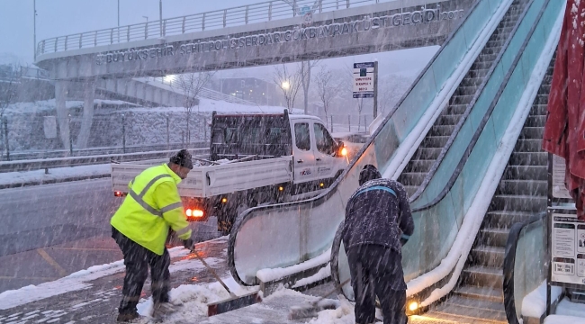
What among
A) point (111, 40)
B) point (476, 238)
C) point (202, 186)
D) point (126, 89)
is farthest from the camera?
point (126, 89)

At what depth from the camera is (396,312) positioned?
484cm

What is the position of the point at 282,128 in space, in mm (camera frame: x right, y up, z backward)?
(-212, 690, -11250)

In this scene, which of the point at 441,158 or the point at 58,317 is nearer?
the point at 58,317

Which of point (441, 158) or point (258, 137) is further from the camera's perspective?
point (258, 137)

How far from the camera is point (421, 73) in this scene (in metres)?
11.5

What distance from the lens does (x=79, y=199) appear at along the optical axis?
51.5ft

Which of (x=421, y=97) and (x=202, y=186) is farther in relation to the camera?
(x=421, y=97)

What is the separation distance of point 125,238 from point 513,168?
19.6 feet

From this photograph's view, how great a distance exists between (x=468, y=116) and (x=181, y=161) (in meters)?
5.15

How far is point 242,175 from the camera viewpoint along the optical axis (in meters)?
10.0

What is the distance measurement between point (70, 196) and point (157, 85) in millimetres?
35617

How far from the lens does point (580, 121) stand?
12.0ft

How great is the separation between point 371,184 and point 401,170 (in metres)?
4.99

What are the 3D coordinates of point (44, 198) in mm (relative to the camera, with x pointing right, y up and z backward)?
(-7127, -1048, -15820)

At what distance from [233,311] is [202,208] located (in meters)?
3.50

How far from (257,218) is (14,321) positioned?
2968 millimetres

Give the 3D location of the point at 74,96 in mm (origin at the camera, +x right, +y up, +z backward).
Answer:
(-20361, 6087, -51344)

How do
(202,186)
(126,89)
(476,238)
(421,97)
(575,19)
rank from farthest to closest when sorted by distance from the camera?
(126,89)
(421,97)
(202,186)
(476,238)
(575,19)

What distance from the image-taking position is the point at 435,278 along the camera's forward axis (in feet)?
21.5

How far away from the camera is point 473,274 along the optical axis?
22.7ft

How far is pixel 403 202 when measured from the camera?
4.99 meters

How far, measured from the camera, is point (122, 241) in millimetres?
5844
